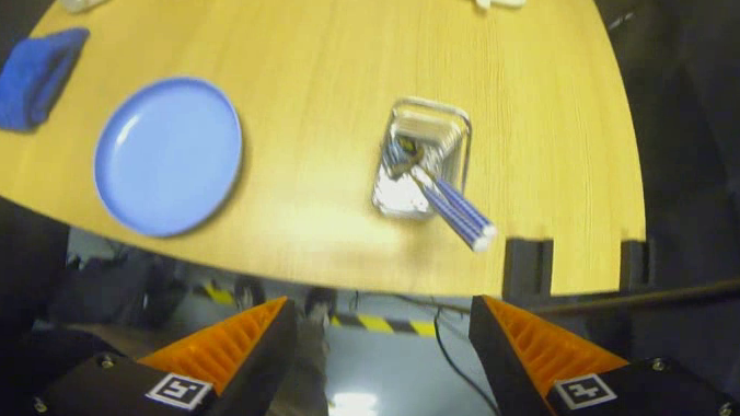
I need the actual distance from the spot at (688, 113) to the spot at (236, 203), not the on-screen one.
64.6 centimeters or so.
Where in the image do you see a blue plate, and how far from the camera (in centimetres)?
(168, 156), 35.5 centimeters
In the actual world, the spot at (269, 258) is how far from the spot at (510, 209)?
Best guess: 26.3 centimeters.
